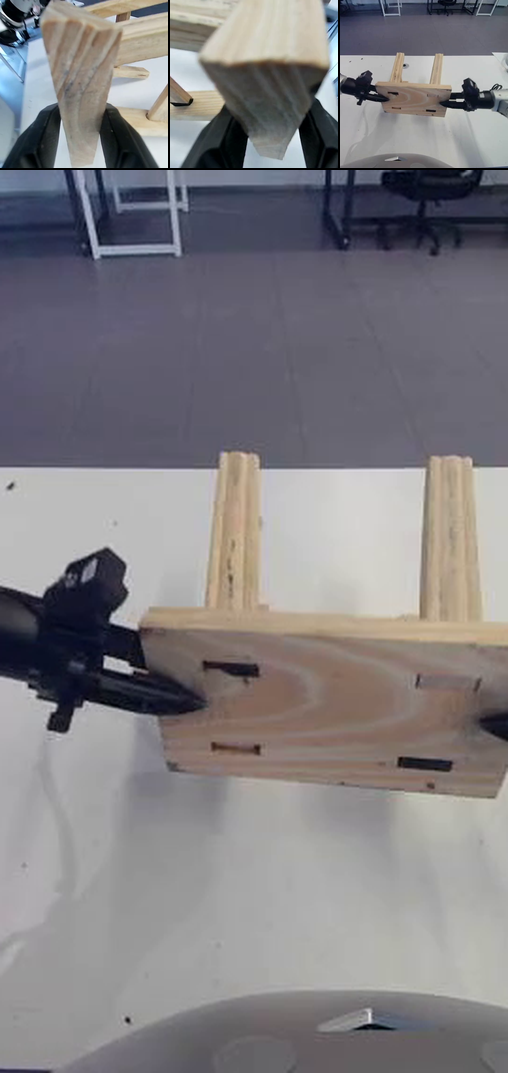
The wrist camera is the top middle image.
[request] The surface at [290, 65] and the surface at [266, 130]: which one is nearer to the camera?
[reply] the surface at [290, 65]
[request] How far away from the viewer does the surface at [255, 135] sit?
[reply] 74mm
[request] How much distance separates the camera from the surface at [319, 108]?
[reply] 63mm
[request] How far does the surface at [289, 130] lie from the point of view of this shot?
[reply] 64mm
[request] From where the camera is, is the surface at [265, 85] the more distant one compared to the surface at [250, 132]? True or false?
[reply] false
